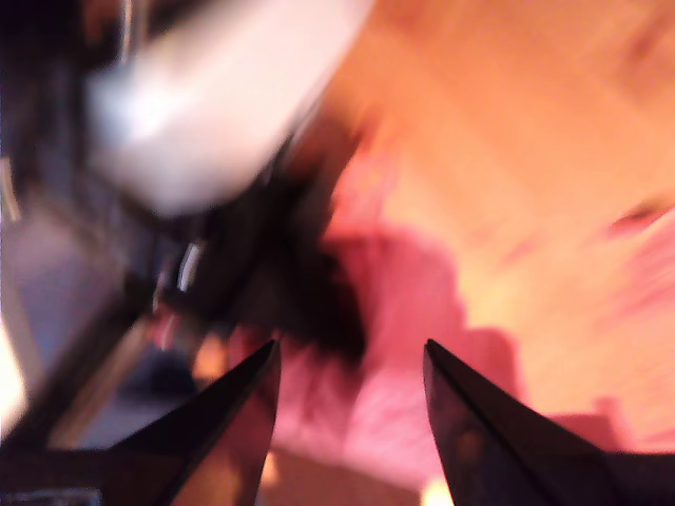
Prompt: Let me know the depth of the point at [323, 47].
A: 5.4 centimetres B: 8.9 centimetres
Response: B

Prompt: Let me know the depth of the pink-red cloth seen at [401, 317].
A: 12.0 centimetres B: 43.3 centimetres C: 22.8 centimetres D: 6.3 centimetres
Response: C

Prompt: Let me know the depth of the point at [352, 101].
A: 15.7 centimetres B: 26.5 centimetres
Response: B

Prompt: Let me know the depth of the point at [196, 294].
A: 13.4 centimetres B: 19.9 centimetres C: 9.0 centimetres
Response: A

